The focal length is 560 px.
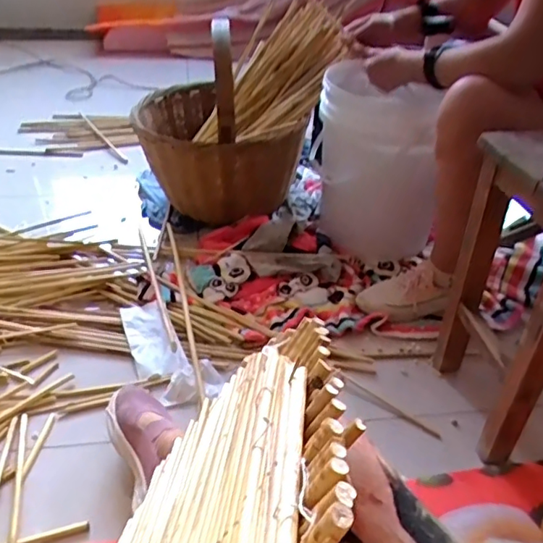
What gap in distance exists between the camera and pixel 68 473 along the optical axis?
0.808m

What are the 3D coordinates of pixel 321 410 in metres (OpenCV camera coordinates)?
(0.023, 0.065, 0.260)

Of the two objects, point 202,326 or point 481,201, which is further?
point 202,326

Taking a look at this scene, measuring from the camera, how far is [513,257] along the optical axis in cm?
130.6

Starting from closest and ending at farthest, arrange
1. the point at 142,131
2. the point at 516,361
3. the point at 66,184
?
the point at 516,361, the point at 142,131, the point at 66,184

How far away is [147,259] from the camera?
1.227m

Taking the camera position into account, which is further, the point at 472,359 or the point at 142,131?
the point at 142,131

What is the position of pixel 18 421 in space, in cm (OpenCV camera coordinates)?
(-39.4, 23.4, 86.4)

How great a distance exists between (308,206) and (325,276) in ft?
0.933

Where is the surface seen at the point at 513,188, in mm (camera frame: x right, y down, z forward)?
(331, -113, 759)

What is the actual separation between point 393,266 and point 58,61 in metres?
1.783

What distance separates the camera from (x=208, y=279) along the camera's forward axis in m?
1.152

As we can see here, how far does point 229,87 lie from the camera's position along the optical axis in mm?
1036

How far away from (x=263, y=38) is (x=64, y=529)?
1.036 metres

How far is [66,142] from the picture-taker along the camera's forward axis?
65.63 inches

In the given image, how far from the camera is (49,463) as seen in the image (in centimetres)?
82.1

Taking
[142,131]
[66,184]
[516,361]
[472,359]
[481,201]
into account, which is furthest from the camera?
[66,184]

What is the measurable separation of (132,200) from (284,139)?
476 mm

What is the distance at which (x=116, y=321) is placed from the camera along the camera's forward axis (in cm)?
104.8

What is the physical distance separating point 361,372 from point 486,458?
0.251 metres

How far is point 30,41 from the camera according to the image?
92.47 inches

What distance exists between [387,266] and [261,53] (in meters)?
0.569

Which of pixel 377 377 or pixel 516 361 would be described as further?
pixel 377 377
